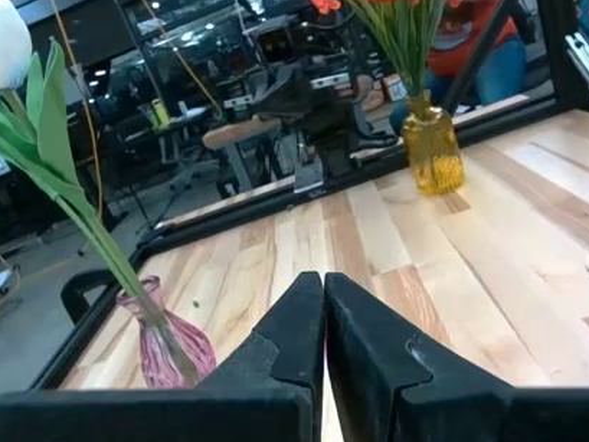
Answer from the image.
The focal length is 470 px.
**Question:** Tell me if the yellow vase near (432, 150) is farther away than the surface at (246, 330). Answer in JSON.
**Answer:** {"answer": true}

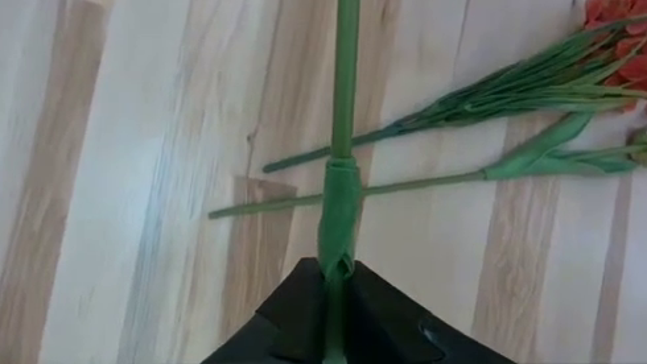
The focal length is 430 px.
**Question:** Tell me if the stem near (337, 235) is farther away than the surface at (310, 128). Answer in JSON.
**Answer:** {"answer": false}

